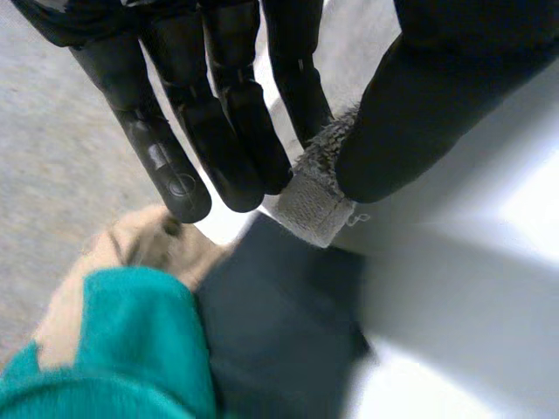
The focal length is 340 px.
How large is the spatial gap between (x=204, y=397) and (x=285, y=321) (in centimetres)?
6.3

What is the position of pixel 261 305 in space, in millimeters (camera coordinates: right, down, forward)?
(-12, 59, 218)

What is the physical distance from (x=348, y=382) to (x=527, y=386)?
3.27 inches

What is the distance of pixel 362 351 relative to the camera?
0.640ft

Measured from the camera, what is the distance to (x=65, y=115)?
0.57 meters

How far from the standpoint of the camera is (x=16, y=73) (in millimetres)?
528

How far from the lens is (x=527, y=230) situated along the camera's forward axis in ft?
0.57

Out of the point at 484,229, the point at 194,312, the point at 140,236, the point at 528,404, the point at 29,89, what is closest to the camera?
the point at 528,404

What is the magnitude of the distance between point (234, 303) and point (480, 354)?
0.473ft

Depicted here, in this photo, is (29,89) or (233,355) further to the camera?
(29,89)

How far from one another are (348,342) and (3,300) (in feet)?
2.03

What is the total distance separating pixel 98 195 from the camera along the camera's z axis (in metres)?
0.61

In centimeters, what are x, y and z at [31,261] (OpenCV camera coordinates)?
(-41.9, 8.3, 57.3)

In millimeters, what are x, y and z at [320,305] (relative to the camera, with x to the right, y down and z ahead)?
(24, 56, 207)

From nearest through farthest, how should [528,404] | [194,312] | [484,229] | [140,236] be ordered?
[528,404], [484,229], [194,312], [140,236]

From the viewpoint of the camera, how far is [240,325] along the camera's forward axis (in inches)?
8.62

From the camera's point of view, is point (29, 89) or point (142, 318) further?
point (29, 89)

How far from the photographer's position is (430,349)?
0.566 ft

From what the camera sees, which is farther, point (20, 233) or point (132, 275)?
point (20, 233)

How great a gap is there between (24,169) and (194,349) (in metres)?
0.52

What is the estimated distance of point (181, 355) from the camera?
20.6 centimetres

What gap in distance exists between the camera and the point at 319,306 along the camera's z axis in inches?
8.10

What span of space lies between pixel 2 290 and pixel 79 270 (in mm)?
380
